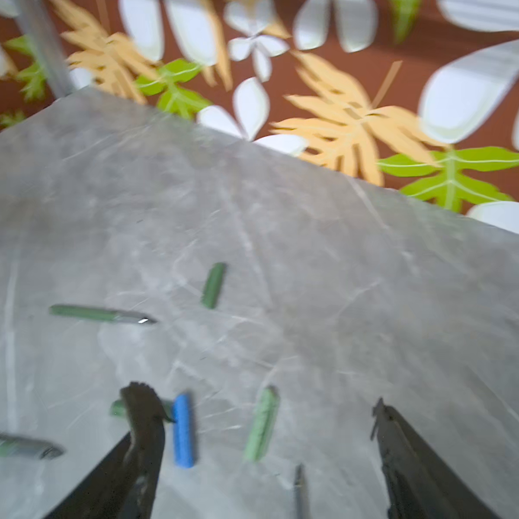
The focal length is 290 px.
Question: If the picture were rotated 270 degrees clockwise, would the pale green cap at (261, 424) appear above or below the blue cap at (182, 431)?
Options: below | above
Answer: above

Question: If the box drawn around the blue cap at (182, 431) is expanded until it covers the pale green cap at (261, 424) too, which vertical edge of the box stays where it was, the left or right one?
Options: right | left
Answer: left

